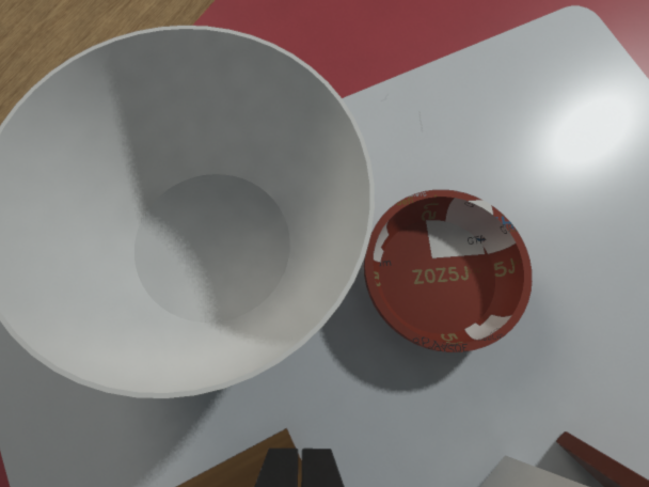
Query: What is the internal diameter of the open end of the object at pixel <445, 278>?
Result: 63 millimetres
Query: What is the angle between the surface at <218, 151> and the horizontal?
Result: 57 deg
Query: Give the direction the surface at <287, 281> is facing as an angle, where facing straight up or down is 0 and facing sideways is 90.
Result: 54 deg
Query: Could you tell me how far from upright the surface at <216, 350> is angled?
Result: 29 deg
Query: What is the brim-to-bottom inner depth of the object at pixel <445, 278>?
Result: 15 millimetres
